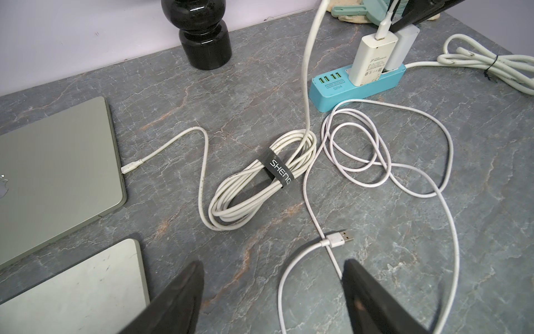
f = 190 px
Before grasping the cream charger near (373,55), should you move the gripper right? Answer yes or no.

yes

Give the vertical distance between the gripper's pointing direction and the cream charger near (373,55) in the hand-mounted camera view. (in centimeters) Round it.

up by 10 cm

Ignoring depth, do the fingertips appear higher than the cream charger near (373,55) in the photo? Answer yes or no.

no

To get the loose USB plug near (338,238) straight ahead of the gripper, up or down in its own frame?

down

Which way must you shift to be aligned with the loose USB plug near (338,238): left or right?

right

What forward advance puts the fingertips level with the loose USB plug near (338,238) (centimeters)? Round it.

about 9 cm

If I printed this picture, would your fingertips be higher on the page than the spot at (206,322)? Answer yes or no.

yes

